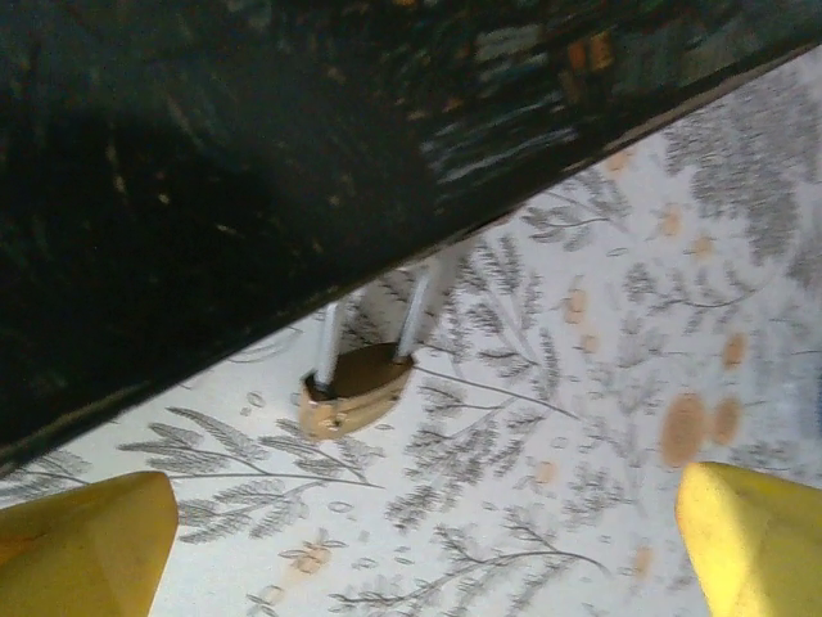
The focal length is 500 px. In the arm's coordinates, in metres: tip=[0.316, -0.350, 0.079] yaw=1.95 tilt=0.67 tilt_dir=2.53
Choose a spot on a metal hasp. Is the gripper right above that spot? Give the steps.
Metal hasp: pixel (355, 386)
Where the gripper would land: (313, 416)
Error right in the image ~ 0.012 m
Error up in the image ~ 0.007 m
Image right, in the arm's axes = (cos(yaw), sin(yaw)) = (cos(1.95), sin(1.95)) = (-0.370, 0.929)
Image up, in the arm's axes = (-sin(yaw), cos(yaw)) = (-0.929, -0.370)
Move = error right * image right + error up * image up = 0.012 * (-0.370, 0.929) + 0.007 * (-0.929, -0.370) = (-0.011, 0.009) m
Goal = tip + move = (0.316, -0.350) + (-0.011, 0.009) = (0.305, -0.341) m
Length of the move = sqrt((-0.011)**2 + 0.009**2) = 0.014 m
Lined up (within 0.02 m)? 0.014 < 0.02, so yes
